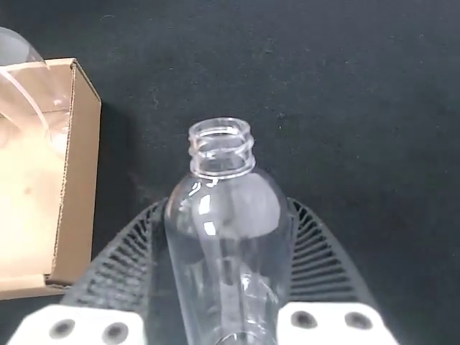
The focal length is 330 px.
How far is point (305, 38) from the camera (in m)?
0.277
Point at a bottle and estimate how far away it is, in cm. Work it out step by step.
Location: (227, 218)
Endpoints: (166, 231), (290, 231)
Size in the image = 290 - 166 = 124 px
Real size ≈ 4.3 cm
Distance = focal length * real size / size in the image = 330 * 4.3 / 124 = 11.4 cm
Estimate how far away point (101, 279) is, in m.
0.090
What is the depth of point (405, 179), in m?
0.220
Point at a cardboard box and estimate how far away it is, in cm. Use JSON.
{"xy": [47, 188], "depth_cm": 24.2}
